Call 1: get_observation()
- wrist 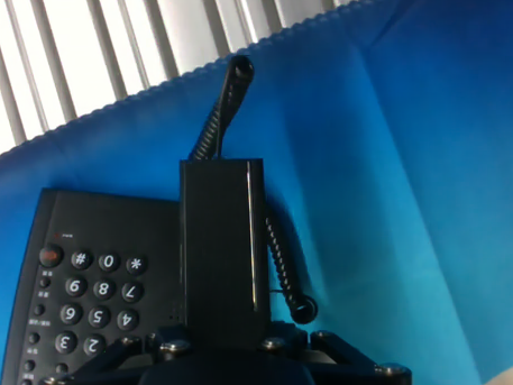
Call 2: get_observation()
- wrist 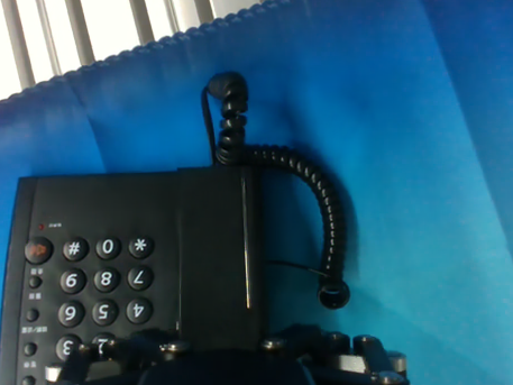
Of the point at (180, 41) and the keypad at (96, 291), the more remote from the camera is the point at (180, 41).
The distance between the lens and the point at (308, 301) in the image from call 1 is 0.342 metres.
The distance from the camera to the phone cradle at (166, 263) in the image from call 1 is 0.327 metres.
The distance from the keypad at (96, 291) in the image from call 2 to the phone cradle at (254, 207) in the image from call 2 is 0.097 metres.
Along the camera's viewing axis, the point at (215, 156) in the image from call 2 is 0.300 metres out.
